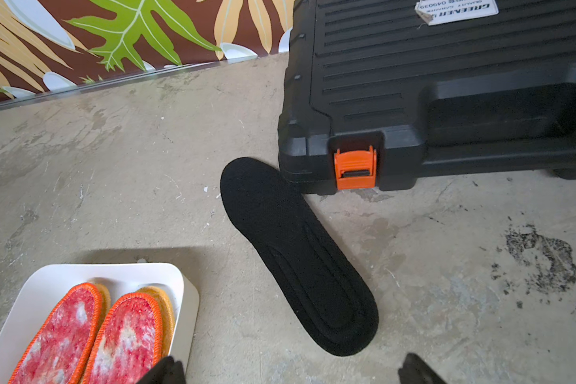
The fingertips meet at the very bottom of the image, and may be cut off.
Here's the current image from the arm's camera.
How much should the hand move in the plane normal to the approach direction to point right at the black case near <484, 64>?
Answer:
In the end effector's frame, pointing the fingers straight at the black case near <484, 64> calls for a shift of 6.3 inches to the right and 3.8 inches up.
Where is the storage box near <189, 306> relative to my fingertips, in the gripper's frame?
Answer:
The gripper should go 3.6 inches to the left, 3.5 inches down and 4.8 inches forward.
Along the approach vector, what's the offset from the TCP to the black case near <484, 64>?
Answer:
Roughly 7.4 inches.
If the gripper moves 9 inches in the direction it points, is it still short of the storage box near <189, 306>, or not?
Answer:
No
